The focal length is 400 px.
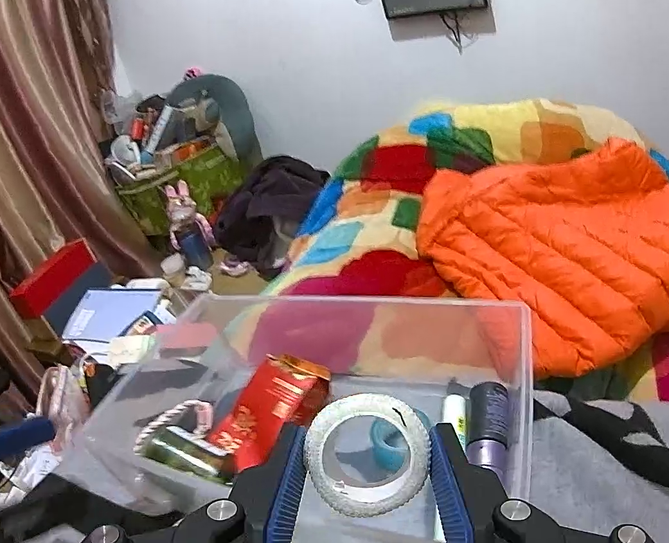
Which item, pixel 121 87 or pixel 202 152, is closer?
pixel 202 152

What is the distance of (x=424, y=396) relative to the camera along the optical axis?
0.271m

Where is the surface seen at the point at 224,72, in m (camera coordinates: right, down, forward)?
(-0.548, -1.005, 1.749)

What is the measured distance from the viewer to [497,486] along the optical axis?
7.5 centimetres

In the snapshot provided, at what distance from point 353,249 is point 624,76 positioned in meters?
1.421

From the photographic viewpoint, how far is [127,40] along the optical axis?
5.804 ft

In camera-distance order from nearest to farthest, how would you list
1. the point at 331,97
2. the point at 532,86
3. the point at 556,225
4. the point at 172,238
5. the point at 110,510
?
the point at 110,510 → the point at 556,225 → the point at 172,238 → the point at 532,86 → the point at 331,97

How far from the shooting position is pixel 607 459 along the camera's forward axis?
0.170 m

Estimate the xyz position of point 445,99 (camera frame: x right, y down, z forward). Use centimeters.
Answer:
(44.6, -73.8, 152.2)

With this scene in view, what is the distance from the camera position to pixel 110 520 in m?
0.219

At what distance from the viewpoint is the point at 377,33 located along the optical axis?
144.9 cm

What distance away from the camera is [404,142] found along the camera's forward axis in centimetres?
81.4

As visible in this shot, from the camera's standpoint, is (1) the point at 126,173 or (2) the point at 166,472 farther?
(1) the point at 126,173

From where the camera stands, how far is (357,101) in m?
1.655

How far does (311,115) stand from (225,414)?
1686 millimetres

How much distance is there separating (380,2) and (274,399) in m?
1.644

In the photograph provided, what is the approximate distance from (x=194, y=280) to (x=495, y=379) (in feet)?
3.187

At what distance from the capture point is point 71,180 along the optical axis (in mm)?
1538

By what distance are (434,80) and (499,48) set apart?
0.309 metres

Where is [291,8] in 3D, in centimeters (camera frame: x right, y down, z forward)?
(-20.8, -118.4, 148.4)

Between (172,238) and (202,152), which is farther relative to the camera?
(202,152)

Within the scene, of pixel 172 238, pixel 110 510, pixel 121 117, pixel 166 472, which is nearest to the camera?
pixel 166 472

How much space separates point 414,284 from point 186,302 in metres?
0.689
